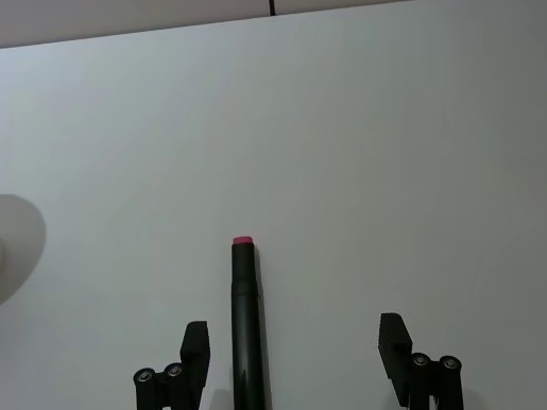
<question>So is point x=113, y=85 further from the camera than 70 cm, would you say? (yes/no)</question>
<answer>No</answer>
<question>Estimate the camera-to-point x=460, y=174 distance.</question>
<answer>The depth is 27.3 cm.</answer>
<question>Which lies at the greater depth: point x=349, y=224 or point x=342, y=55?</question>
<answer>I think point x=342, y=55.</answer>
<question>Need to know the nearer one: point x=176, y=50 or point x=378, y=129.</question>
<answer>That would be point x=378, y=129.</answer>
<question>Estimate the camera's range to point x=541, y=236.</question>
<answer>Its depth is about 24.4 cm.</answer>
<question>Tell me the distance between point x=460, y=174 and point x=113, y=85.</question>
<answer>Just about 28.2 cm.</answer>
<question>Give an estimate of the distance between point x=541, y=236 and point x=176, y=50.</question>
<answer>My estimate is 31.4 cm.</answer>
